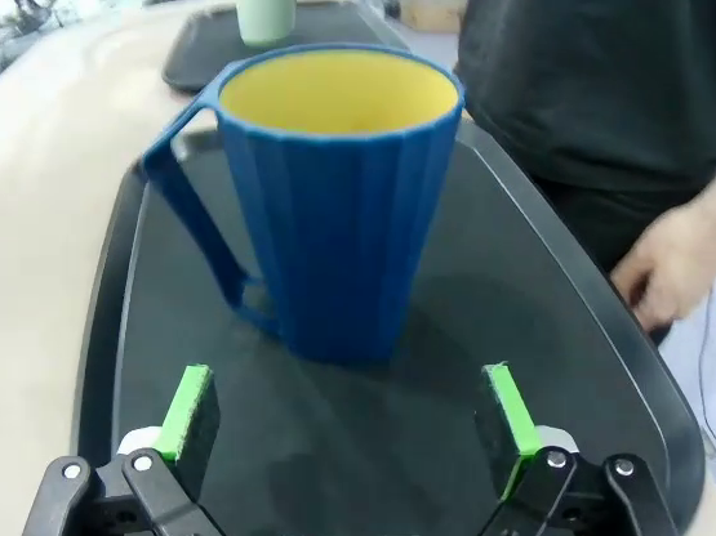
* **excess range of the surface at column 160, row 293 relative to the blue cup @ column 338, row 192:** 103mm
* **distance between the blue cup @ column 338, row 192 and the surface at column 65, row 331:** 183mm
* **the surface at column 65, row 331 camera range:** 216mm
* **the surface at column 210, row 315 camera depth:** 225mm
